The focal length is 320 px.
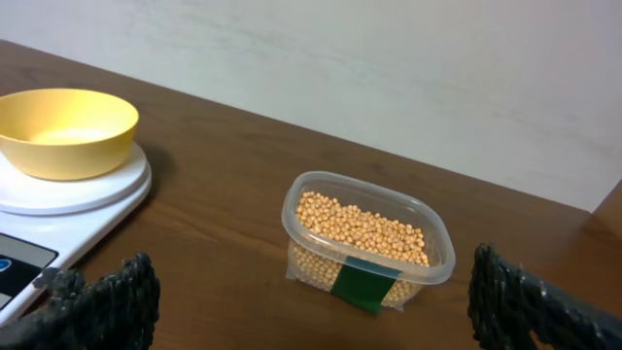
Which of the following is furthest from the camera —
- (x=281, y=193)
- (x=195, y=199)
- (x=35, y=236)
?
(x=281, y=193)

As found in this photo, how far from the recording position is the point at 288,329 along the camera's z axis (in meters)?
0.256

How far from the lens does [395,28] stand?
52.2 cm

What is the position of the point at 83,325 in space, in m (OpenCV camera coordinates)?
(-0.049, 0.033, 0.068)

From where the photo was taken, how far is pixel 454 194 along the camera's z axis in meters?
0.548

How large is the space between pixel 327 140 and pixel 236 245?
1.042ft

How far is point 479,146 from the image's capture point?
23.99 inches

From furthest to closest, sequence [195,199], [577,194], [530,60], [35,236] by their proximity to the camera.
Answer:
[577,194] → [530,60] → [195,199] → [35,236]

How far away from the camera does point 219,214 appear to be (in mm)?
351

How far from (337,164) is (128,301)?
44.4 cm

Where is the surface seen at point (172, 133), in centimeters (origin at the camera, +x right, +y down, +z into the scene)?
(-20.6, -6.0, 47.8)

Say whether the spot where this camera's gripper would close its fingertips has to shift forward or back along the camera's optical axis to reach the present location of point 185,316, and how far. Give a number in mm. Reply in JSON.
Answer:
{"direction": "forward", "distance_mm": 151}

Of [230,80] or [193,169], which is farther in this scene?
[230,80]

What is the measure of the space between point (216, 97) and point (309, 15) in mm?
231

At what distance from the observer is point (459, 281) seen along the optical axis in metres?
0.342

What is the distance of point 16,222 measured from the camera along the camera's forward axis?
10.05 inches

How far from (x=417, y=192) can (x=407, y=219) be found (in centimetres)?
19.5

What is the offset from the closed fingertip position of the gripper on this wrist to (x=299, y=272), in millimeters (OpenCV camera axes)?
(-7, 57, 197)

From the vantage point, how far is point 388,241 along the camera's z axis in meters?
0.289

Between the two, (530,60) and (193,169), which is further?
(530,60)

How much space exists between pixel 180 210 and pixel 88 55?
1.487ft

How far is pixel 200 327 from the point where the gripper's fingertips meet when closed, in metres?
0.187

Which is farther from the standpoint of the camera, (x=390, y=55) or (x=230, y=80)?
(x=230, y=80)

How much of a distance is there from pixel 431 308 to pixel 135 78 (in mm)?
628

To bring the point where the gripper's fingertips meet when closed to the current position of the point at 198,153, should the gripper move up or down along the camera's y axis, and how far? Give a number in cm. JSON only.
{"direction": "up", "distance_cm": 6.3}

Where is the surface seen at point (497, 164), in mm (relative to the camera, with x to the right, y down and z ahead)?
(378, -17, 626)

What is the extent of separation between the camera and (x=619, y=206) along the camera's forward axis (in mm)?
615
